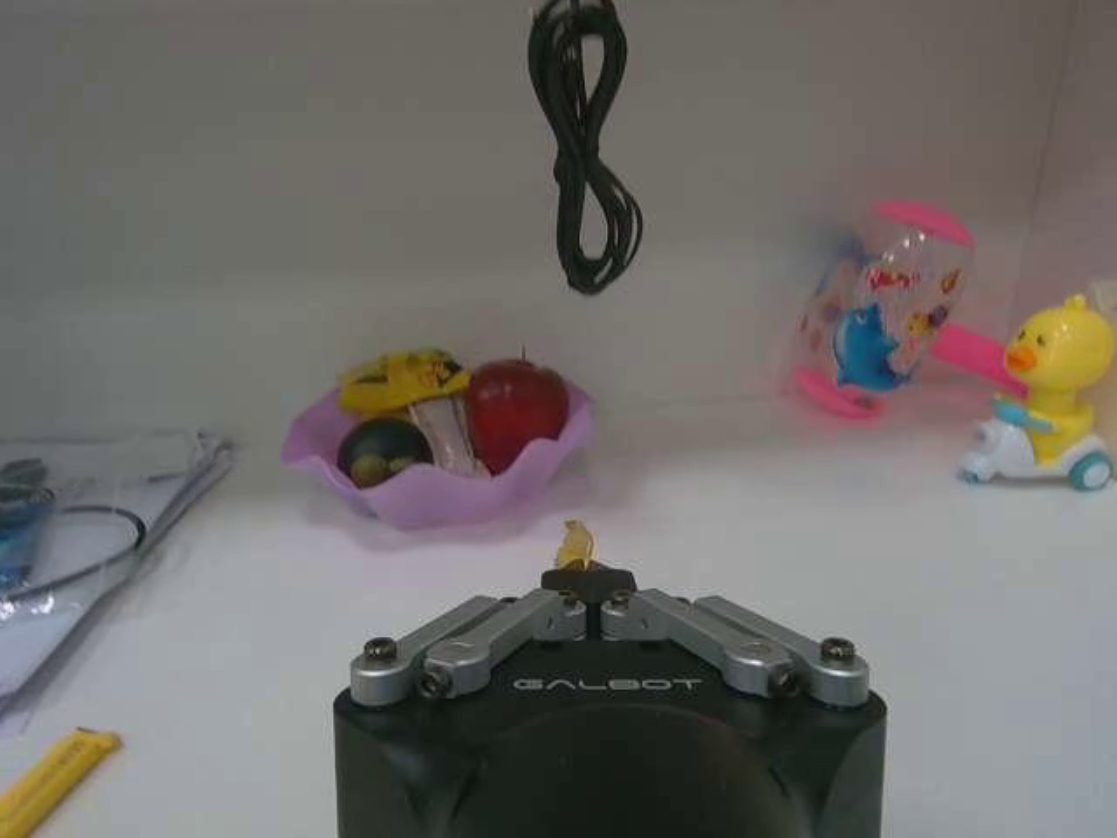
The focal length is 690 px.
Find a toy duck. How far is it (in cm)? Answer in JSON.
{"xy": [1060, 350], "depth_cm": 41.8}
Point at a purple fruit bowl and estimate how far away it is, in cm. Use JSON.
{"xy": [424, 496], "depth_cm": 40.8}
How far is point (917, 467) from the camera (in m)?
0.490
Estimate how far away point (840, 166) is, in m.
0.566
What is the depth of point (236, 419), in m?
0.581
